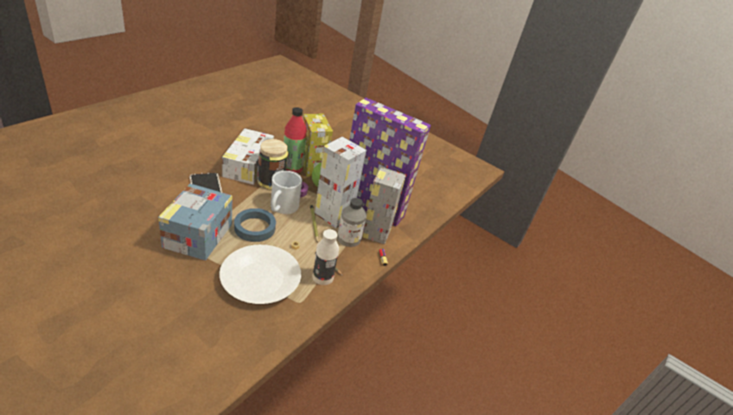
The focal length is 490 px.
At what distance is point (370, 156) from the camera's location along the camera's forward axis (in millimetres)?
1263

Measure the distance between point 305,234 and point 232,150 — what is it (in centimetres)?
33.6

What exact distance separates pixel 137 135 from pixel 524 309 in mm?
1846

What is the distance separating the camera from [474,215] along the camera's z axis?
278.6 centimetres

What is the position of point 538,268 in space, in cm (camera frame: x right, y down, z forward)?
(92.3, 32.6, 260.8)

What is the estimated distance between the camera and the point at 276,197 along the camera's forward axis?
123.4 cm

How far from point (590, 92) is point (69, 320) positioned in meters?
2.09

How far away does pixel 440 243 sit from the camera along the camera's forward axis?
2628 millimetres

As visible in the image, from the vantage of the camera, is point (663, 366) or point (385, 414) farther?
point (385, 414)

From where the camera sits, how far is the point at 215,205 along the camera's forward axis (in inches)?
44.69

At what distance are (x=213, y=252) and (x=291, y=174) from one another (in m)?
0.30

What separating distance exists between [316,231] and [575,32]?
1.53 meters

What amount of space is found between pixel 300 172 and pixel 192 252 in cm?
44.7

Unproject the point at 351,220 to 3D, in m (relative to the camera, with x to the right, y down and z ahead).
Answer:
(-0.037, 0.033, 1.188)

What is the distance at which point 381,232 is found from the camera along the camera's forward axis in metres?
1.25

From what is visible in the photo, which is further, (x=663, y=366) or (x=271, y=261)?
(x=663, y=366)

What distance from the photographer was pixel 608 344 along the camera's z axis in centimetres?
227.3

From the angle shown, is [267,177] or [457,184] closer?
[267,177]

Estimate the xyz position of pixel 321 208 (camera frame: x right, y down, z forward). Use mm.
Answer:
(-120, 3, 1291)

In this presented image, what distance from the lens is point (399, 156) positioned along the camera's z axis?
121.6 centimetres

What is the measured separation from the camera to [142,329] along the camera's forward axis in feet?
3.14

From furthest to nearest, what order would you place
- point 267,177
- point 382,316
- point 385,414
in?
point 382,316 → point 385,414 → point 267,177

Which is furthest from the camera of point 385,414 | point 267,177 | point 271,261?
point 385,414
